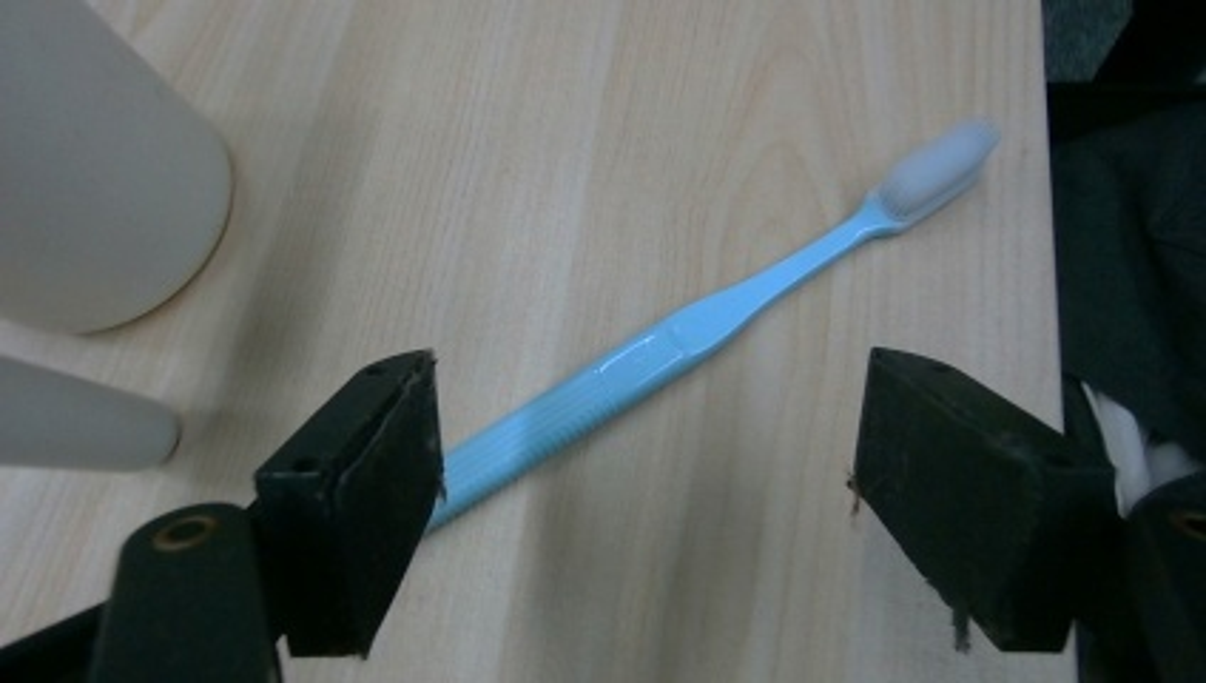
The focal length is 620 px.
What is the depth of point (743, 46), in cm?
16.4
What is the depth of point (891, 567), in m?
0.12
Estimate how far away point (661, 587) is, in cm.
12.6
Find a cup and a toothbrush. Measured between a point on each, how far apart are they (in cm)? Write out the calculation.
Cup: at (115, 163), depth ≈ 12.9 cm
Toothbrush: at (931, 177), depth ≈ 13.0 cm
Offset in the image plane ≈ 17.2 cm
Depth offset = 13.0 − 12.9 = 0.1 cm
Straight-line distance = √(offset in the image plane² + depth offset²) = √(17.2² + 0.1²) = 17.2 cm
